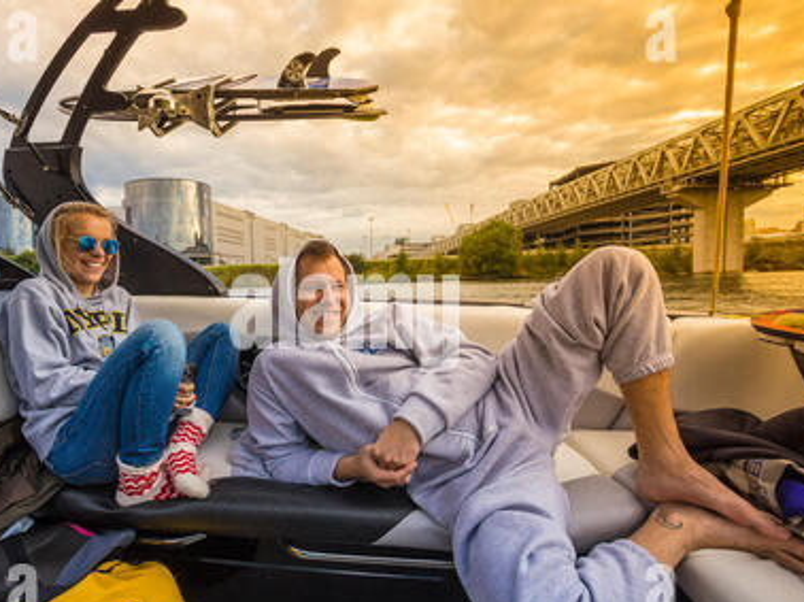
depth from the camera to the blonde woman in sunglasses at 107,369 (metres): 1.29
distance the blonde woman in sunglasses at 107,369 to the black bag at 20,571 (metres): 0.47
